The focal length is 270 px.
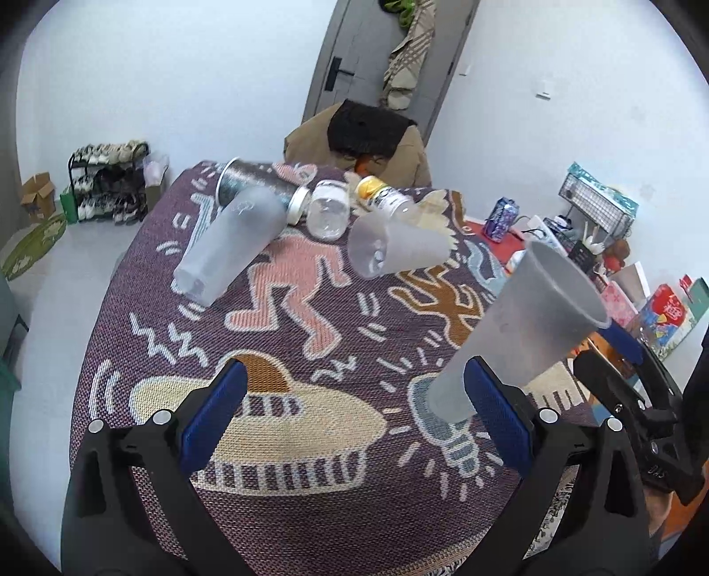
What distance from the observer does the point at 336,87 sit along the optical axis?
4.464ft

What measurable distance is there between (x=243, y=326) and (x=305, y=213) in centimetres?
25.4

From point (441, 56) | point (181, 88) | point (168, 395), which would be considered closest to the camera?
point (168, 395)

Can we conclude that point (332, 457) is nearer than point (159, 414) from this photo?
No

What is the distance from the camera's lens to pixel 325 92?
1.371 metres

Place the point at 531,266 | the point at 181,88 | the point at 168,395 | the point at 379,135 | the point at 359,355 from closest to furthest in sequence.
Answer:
1. the point at 531,266
2. the point at 168,395
3. the point at 359,355
4. the point at 379,135
5. the point at 181,88

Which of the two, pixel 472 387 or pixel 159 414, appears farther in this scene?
pixel 472 387

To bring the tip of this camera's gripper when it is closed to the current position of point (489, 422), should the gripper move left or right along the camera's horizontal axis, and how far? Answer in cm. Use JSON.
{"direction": "right", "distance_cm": 5.1}

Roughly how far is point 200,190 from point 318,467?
458mm

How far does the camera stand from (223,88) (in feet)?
3.833

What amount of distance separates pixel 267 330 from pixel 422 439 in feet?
0.631

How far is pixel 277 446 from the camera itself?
188 millimetres

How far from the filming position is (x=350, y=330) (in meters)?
0.303

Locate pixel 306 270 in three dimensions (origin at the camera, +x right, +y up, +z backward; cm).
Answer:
(-6.4, 1.7, -35.7)

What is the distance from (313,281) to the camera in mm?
346

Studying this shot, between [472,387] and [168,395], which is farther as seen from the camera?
[168,395]

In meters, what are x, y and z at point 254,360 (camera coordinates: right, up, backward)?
(-0.096, -0.073, -0.242)

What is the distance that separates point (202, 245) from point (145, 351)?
12.6cm

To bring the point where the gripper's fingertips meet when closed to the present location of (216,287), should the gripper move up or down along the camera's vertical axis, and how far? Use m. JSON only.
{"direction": "up", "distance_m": 0.031}

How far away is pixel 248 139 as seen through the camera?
1465 millimetres

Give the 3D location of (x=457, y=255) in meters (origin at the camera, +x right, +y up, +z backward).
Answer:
(0.203, 0.055, -0.510)

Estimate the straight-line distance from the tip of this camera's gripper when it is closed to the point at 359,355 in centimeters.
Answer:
15.8

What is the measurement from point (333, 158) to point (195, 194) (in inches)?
28.74

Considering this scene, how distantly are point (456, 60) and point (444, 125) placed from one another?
1.732 feet

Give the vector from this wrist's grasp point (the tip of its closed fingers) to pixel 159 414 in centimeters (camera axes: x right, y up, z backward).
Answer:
(-6.1, -0.7, 6.8)

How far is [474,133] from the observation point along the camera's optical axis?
4.248 ft

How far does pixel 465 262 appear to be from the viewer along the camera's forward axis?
19.74 inches
